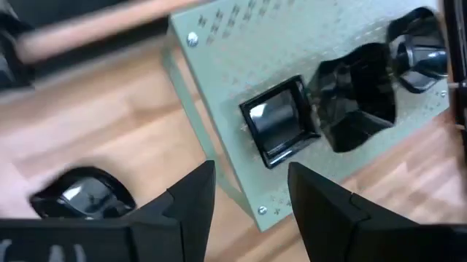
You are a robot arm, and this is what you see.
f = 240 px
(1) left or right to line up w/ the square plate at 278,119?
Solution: Confirmed: right.
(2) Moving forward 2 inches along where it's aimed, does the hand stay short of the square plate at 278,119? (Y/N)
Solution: Y
